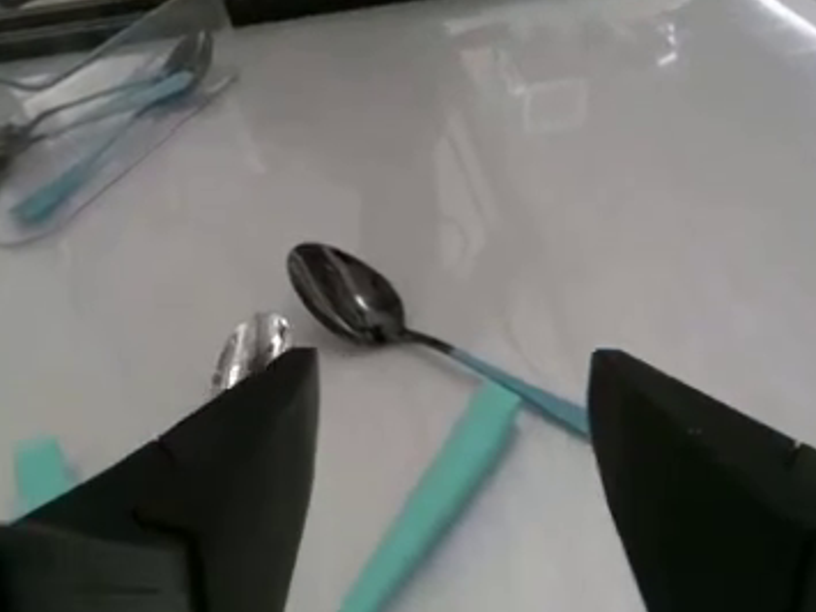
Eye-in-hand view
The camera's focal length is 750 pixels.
How much lateral travel brings the tool tip in line with the blue-handled spoon?
=> left by 27 millimetres
With 300 millimetres more along my pointing direction, would I still be short of the teal handle at (472, 454)?
=> no
Q: in the end effector's frame, how should the end effector translate to align with the teal handle at (472, 454)?
=> right by 24 millimetres; down by 119 millimetres
How much further along its pointing direction must the tool tip go to reach the level of the blue-handled spoon?
=> approximately 219 millimetres
